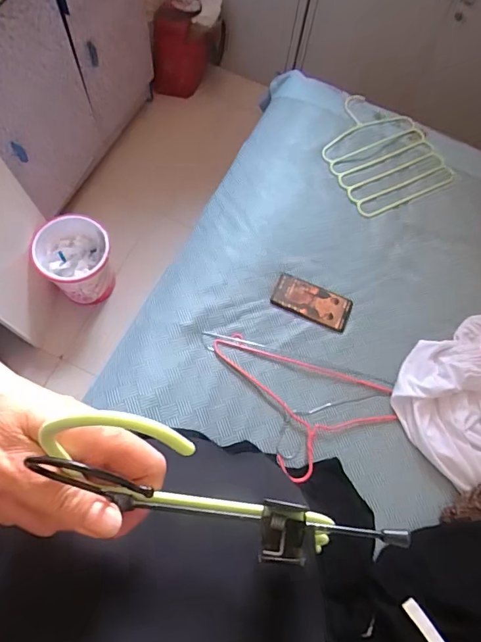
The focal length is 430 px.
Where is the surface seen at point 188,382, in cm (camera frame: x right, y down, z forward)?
(-9.7, 11.5, 81.1)

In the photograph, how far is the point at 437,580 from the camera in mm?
683

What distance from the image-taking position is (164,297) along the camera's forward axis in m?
0.867

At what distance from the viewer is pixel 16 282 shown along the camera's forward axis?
1.159m

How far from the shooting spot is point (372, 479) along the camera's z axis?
0.780m

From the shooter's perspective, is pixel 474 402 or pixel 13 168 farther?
pixel 13 168

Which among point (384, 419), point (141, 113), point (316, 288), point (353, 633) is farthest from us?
point (141, 113)

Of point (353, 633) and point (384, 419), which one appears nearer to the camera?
point (353, 633)

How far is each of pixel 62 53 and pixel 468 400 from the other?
1.218 metres

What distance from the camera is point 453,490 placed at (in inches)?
30.42

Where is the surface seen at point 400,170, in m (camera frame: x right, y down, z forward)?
(0.382, -0.359, 1.031)

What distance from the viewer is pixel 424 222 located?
3.225ft

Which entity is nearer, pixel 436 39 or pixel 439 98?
pixel 436 39

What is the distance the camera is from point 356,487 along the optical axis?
0.772m

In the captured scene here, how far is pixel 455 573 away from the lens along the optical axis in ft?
2.239

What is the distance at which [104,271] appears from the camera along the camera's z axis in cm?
121.6

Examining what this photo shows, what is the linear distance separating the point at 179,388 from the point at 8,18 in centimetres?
82.0

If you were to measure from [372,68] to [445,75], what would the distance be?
25.9cm

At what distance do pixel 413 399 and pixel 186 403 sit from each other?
0.426 m

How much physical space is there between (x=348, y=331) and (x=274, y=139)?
0.516 m

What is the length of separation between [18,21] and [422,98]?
1.362m

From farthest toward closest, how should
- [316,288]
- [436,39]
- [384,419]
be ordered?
1. [436,39]
2. [316,288]
3. [384,419]

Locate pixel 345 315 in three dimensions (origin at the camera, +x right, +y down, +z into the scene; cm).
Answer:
(21.9, -1.2, 89.7)
